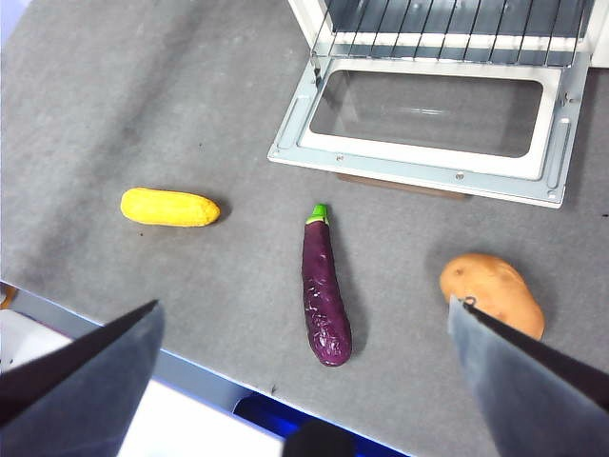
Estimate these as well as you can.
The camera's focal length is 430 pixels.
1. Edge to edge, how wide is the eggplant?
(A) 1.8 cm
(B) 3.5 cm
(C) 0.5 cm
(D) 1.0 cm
B
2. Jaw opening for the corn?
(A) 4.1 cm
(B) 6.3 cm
A
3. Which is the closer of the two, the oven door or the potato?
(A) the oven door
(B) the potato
B
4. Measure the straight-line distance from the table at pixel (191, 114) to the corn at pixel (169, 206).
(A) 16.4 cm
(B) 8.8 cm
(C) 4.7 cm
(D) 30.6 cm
A
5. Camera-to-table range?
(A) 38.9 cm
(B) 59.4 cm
B
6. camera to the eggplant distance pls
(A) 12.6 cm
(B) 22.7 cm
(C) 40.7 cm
C
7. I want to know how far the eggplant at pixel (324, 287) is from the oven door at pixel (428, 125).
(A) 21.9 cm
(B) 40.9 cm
A
